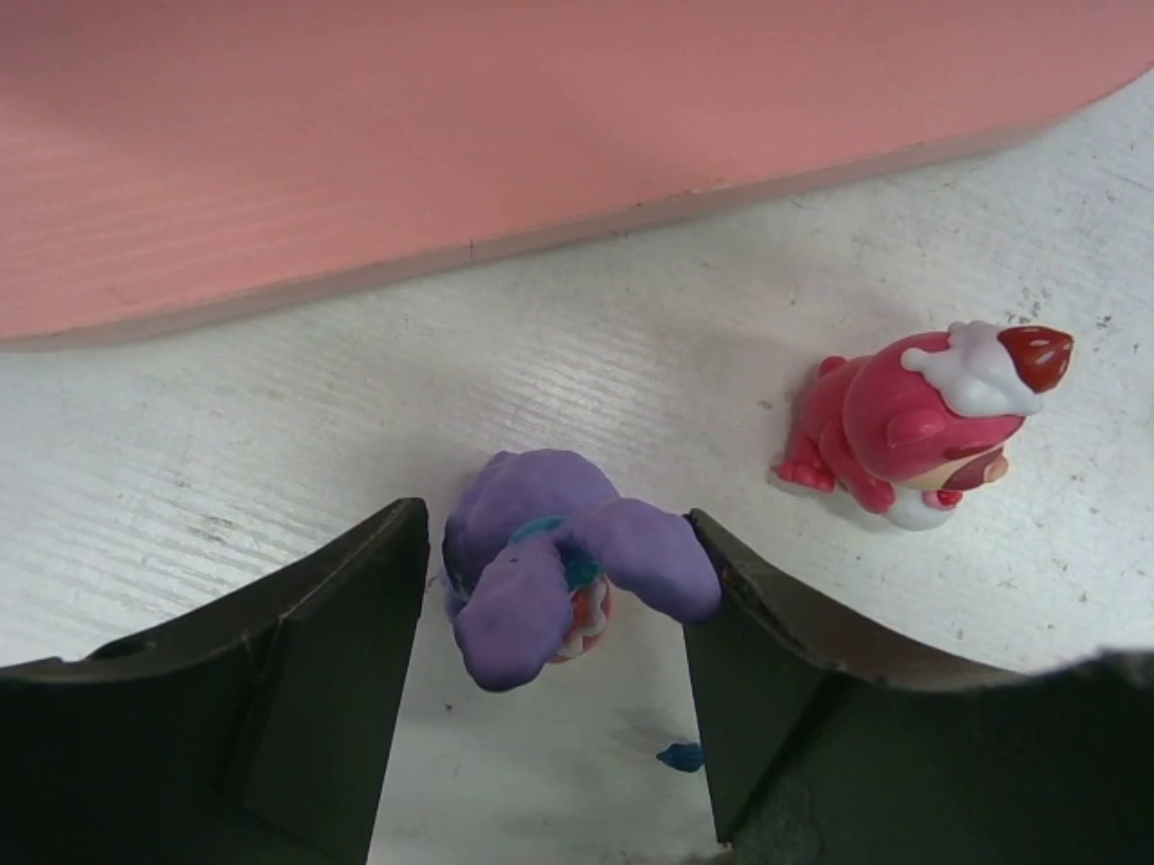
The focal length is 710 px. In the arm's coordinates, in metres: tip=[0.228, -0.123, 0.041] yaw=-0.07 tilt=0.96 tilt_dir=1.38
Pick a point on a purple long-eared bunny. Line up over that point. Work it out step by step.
Purple long-eared bunny: at (543, 530)
Going straight down, the gripper lands at: (549, 522)
Gap right in the picture ~ -0.004 m
Gap up in the picture ~ 0.000 m
Picture right, in the arm's axes = (cos(yaw), sin(yaw)) = (cos(-0.07), sin(-0.07)) = (0.998, -0.070)
Picture up, in the arm's axes = (-sin(yaw), cos(yaw)) = (0.070, 0.998)
Move = gap right * picture right + gap up * picture up = -0.004 * (0.998, -0.070) + 0.000 * (0.070, 0.998) = (-0.004, 0.000) m
Goal = tip + move = (0.228, -0.123) + (-0.004, 0.000) = (0.224, -0.123) m
Distance to move = sqrt((-0.004)**2 + 0.000**2) = 0.004 m
Lined up to begin with (within 0.02 m)? 0.004 < 0.02, so yes
